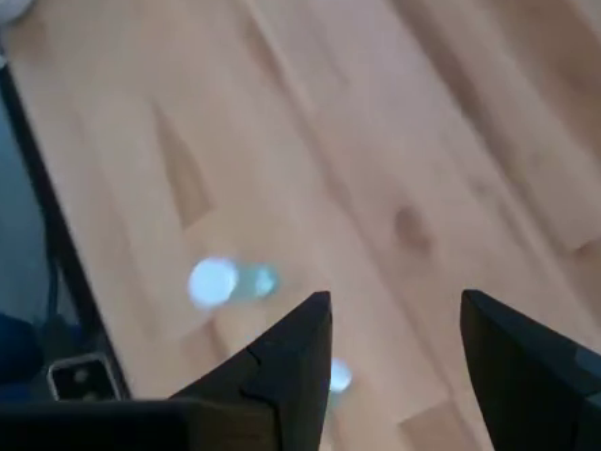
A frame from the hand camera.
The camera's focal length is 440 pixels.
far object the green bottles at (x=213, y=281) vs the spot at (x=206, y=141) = the spot at (x=206, y=141)
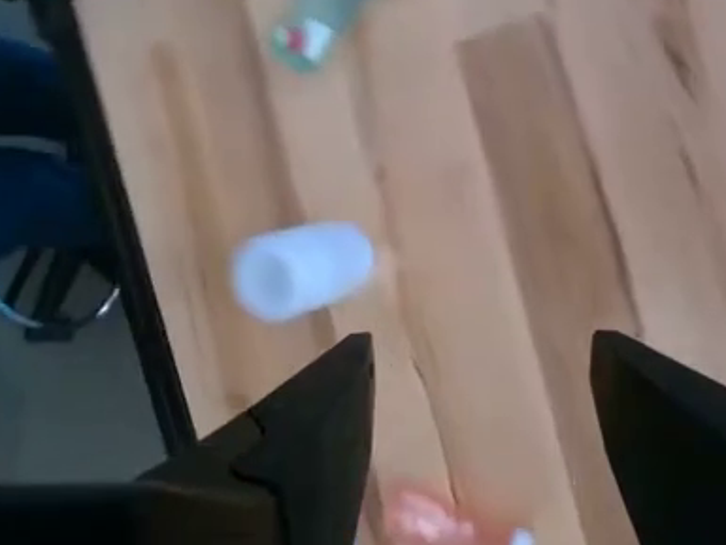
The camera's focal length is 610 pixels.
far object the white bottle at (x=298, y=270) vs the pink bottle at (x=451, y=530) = the pink bottle
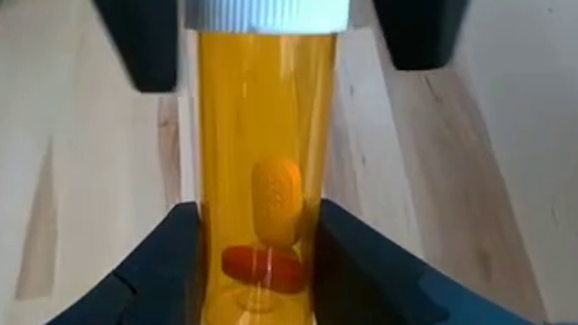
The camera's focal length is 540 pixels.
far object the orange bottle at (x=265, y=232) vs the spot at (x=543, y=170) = the spot at (x=543, y=170)
